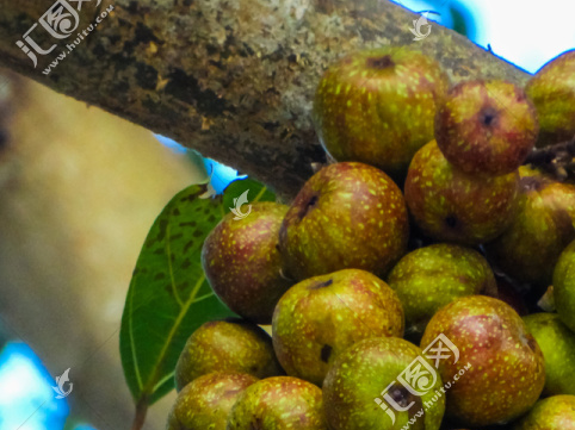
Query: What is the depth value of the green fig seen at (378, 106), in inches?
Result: 11.7
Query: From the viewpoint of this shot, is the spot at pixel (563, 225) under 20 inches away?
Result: Yes
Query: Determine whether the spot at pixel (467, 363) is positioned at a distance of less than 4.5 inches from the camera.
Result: No
